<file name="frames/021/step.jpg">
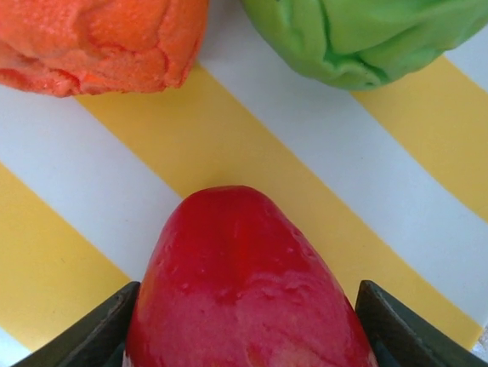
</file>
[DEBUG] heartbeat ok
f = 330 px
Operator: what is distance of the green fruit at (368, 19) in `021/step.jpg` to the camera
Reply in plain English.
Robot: I'd estimate 0.063 m.
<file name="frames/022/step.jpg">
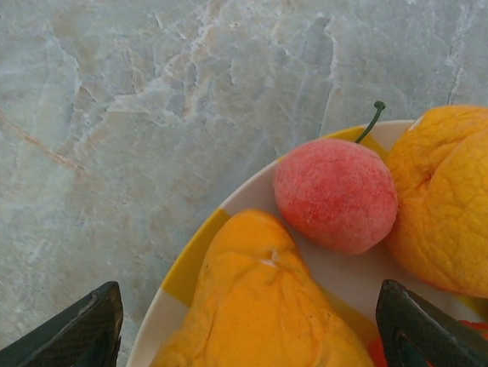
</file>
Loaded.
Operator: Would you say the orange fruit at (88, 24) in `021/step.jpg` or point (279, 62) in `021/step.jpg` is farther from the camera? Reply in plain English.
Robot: Point (279, 62) in `021/step.jpg` is deeper.
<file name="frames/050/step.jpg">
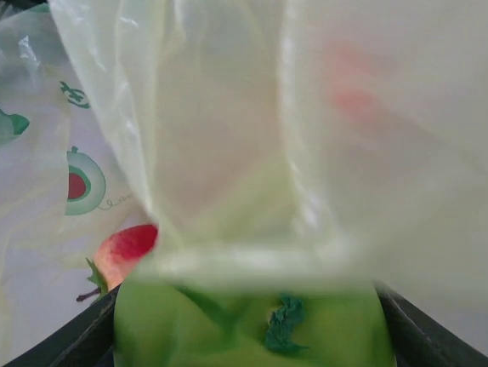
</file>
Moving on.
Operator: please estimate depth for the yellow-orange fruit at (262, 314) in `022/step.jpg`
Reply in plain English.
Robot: Approximately 0.082 m.
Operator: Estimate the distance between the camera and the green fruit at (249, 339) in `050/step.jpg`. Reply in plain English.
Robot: It's roughly 0.063 m from the lens.
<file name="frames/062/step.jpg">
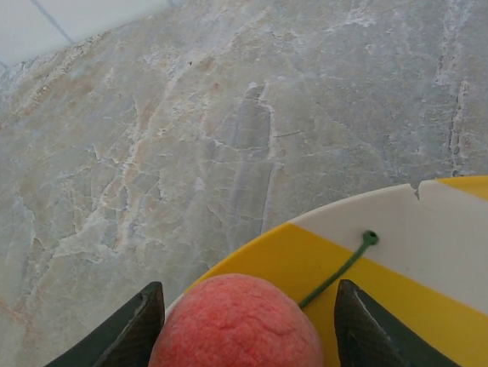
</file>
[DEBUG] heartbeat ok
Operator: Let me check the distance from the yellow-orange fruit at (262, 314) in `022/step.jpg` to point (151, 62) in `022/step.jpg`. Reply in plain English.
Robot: It's about 0.120 m.
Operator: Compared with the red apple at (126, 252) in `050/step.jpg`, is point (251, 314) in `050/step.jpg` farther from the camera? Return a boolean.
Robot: False
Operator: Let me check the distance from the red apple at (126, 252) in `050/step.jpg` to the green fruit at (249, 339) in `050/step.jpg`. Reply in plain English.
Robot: Roughly 0.181 m in a straight line.
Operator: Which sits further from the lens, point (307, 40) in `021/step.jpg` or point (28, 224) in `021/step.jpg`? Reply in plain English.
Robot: Farther: point (28, 224) in `021/step.jpg`
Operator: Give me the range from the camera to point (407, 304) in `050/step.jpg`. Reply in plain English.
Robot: Close to 0.076 m.
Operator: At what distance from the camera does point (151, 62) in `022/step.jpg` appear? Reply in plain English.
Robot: About 0.150 m from the camera.
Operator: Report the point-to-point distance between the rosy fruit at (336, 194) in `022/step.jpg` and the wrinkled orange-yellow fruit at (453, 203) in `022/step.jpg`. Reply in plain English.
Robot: 0.033 m or so.
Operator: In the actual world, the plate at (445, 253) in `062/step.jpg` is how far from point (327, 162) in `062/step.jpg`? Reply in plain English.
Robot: Best guess: 0.048 m.
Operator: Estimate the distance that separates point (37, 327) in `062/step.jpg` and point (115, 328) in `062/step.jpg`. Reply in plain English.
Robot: That's roughly 0.094 m.
